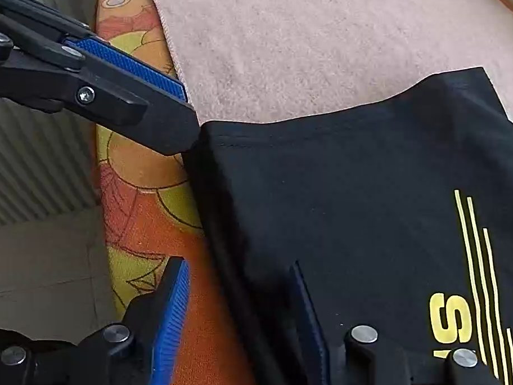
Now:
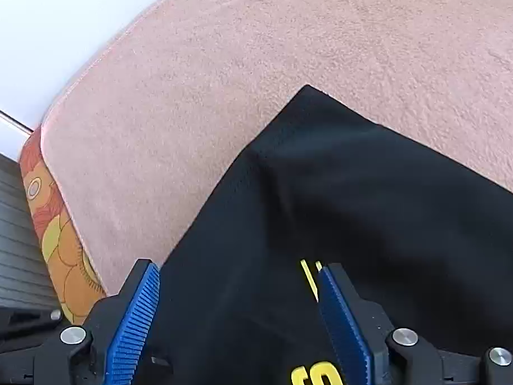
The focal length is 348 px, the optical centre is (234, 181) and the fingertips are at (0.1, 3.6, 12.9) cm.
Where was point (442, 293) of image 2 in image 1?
out of view
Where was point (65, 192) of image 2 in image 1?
[168, 17]
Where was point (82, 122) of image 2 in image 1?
out of view
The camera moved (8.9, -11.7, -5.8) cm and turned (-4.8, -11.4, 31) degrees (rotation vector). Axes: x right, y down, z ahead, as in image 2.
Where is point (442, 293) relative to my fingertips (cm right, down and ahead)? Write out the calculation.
In image 1: out of view, so can't triangulate
Estimated depth: about 14.2 cm
Right of the camera: about 10.2 cm
Down from the camera: about 5.5 cm
Offset = (right, down, depth) - fingertips = (10.2, 5.5, 14.2) - (0.1, 3.6, 12.9) = (10.1, 1.9, 1.3) cm
Between the fingers? no
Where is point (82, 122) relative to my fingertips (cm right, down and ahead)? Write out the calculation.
In image 1: out of view, so can't triangulate
Estimated depth: about 31.5 cm
Right of the camera: about -14.8 cm
Down from the camera: about -5.8 cm
Offset = (right, down, depth) - fingertips = (-14.8, -5.8, 31.5) - (0.1, 3.6, 12.9) = (-14.9, -9.4, 18.6) cm
Between the fingers? no
